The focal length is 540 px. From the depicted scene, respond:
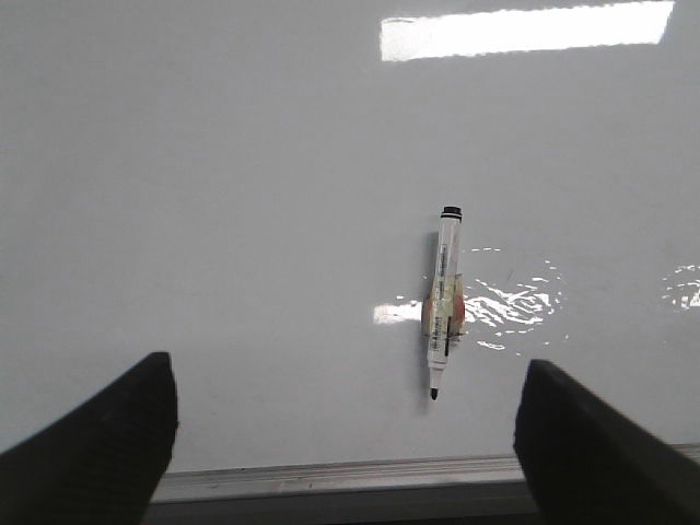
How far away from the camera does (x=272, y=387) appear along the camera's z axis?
1.296ft

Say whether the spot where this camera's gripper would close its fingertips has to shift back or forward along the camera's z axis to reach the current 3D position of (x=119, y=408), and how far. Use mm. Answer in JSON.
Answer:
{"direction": "back", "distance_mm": 28}

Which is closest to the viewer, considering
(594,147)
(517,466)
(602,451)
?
(602,451)

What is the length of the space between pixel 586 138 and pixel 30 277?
44.1cm

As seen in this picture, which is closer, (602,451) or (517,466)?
(602,451)

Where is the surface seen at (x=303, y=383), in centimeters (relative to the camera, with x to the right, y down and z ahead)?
(-3.4, 10.5, 39.6)

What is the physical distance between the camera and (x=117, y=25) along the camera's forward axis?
1.457 feet

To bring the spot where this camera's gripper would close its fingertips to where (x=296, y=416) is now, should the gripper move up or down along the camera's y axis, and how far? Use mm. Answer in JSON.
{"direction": "down", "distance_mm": 94}

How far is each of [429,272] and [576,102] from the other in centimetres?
18.5

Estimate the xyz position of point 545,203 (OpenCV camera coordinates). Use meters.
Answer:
(0.152, -0.029, 0.422)

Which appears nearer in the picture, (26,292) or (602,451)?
(602,451)

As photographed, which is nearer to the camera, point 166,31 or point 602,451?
point 602,451

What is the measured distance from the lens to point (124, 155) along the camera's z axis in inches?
16.70

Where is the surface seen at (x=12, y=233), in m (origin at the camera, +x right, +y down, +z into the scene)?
(-0.255, -0.005, 0.411)

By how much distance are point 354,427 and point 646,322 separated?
23.2 centimetres

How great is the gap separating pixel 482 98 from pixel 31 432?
42.1 centimetres

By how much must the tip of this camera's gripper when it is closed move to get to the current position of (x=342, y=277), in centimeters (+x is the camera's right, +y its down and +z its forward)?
(-0.5, -0.5, 29.4)

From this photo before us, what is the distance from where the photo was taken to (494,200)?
42.2 centimetres

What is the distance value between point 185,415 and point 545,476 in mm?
337

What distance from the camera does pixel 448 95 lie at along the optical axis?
43.8 cm

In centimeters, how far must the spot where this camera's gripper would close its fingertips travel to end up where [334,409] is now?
29.2

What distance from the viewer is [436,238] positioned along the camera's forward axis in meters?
0.42

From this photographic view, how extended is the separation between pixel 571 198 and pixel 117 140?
358 millimetres

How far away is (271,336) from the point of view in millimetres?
401

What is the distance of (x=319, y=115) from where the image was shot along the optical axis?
0.43 metres

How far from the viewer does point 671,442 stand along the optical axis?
396 mm

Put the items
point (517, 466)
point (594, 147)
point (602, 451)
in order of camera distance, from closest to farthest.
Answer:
point (602, 451) < point (517, 466) < point (594, 147)
